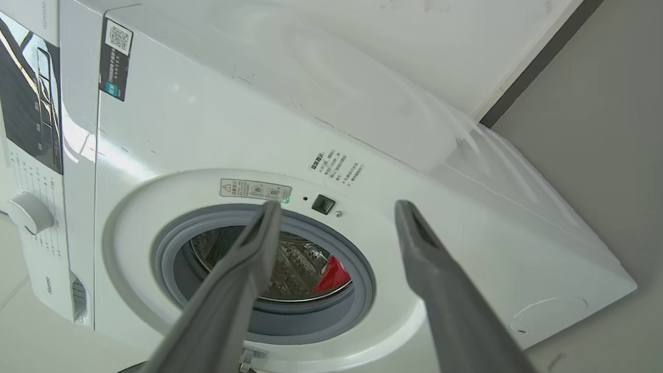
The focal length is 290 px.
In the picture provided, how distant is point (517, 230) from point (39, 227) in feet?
1.960

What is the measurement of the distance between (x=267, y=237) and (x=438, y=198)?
24.9 centimetres

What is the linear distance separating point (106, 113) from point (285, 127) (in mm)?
175

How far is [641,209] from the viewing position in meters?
0.438

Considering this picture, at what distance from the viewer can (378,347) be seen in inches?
20.50

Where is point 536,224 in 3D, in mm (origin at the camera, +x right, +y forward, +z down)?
(257, 350, 47)

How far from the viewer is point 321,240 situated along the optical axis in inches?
14.72

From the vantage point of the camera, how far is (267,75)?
0.280 meters

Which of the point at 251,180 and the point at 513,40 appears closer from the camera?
the point at 251,180

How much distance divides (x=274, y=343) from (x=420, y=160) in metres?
0.456

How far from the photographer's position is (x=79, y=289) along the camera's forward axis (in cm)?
46.8

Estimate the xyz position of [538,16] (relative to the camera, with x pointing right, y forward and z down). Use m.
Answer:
(0.514, 0.696, -0.423)

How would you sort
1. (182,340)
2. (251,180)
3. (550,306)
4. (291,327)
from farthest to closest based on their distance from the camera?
(291,327) → (550,306) → (251,180) → (182,340)

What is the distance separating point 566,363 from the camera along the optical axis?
1.454ft

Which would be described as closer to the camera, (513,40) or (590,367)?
(590,367)

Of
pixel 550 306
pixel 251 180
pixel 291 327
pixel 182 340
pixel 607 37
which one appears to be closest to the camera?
pixel 182 340

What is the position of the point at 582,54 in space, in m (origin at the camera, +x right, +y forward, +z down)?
(0.603, 0.667, -0.319)

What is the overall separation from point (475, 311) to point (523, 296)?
0.427m

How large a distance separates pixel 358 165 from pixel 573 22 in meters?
0.805

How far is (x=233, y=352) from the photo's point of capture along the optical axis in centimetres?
6.6

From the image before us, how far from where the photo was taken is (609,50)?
601 mm

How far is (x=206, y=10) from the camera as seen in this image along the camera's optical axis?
33.7cm

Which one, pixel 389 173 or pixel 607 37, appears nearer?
pixel 389 173
